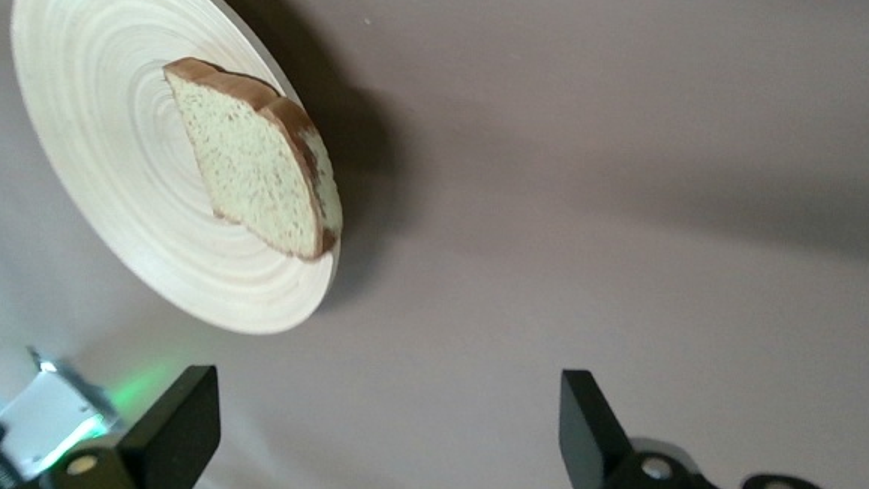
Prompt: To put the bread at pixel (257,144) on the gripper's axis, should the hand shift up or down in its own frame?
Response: up

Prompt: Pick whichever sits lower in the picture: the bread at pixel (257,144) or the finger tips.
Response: the finger tips

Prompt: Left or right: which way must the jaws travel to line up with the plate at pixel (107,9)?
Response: left

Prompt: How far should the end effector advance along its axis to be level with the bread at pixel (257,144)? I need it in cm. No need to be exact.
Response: 16 centimetres

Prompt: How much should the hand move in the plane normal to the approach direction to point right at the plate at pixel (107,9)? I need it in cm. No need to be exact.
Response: left 19 centimetres / up 14 centimetres

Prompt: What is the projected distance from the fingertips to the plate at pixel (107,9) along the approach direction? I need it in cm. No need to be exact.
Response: 22 centimetres

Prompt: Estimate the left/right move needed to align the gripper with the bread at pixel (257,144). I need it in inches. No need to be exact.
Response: left 3 inches

